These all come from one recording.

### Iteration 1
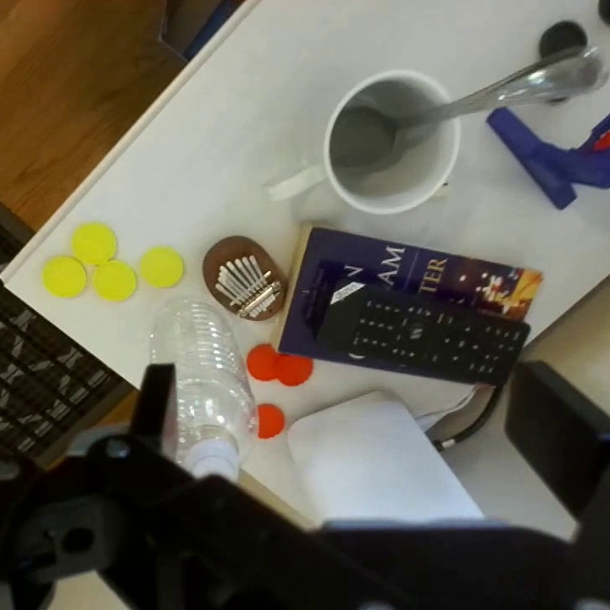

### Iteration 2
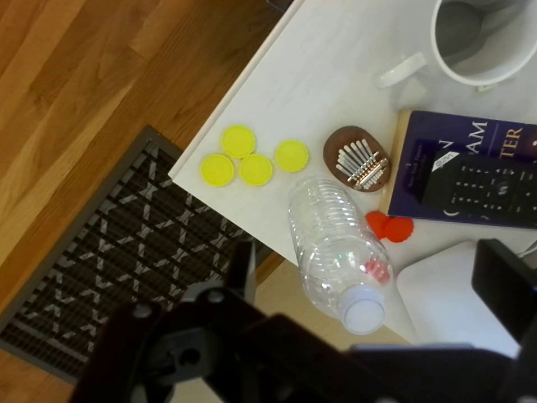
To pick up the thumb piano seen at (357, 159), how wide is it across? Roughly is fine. To grasp the thumb piano seen at (357, 159), the gripper must open about 51 mm.
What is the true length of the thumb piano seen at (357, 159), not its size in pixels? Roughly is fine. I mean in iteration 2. Lengthwise, the thumb piano seen at (357, 159) comes in at around 73 mm.
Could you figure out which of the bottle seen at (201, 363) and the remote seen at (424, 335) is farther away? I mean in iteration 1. From the camera's viewpoint, the farther of the bottle seen at (201, 363) and the remote seen at (424, 335) is the remote.
